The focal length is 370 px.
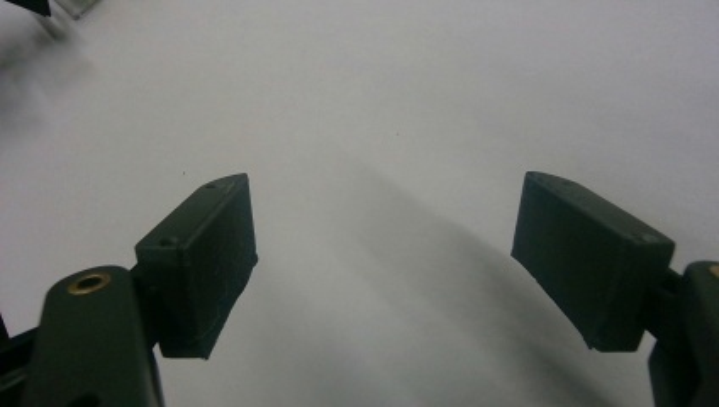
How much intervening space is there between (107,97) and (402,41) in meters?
0.202

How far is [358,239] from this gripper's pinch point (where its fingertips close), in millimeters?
37

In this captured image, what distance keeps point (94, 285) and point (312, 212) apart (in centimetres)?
9.7

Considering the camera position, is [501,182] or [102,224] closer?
[501,182]

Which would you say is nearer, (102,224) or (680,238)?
(680,238)

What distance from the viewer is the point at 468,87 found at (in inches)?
6.43

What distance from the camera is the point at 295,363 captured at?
5.27 inches

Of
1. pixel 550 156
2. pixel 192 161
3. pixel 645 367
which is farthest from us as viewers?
pixel 192 161

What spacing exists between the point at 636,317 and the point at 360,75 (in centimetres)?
15.4

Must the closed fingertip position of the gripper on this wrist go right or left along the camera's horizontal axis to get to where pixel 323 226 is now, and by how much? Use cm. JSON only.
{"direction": "left", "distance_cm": 2.4}

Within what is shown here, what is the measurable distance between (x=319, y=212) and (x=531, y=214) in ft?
0.292

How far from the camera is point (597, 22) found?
0.517 ft

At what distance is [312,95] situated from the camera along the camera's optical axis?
7.50 inches

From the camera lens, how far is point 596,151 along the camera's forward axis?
134mm

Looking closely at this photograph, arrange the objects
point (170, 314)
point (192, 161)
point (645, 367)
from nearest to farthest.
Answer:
point (170, 314)
point (645, 367)
point (192, 161)

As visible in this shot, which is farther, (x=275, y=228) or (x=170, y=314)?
(x=275, y=228)

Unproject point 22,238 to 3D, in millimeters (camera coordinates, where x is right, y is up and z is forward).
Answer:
(-193, -20, 210)

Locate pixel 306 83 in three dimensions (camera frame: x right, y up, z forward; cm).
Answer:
(-2.8, 6.3, 19.6)

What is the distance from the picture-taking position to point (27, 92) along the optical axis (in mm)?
285

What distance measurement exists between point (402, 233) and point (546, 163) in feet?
0.197

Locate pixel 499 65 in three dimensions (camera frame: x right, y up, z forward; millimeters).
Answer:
(63, 61, 164)

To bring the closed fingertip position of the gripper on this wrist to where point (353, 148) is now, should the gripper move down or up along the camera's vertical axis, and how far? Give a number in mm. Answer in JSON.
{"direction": "up", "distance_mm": 32}

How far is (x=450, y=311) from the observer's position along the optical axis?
0.413 feet

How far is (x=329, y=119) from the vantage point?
0.180m

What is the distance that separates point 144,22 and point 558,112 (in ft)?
0.962

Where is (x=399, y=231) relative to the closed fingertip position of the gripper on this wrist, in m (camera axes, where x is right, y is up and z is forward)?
(0.007, -0.005, 0.032)

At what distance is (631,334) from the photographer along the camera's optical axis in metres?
0.072
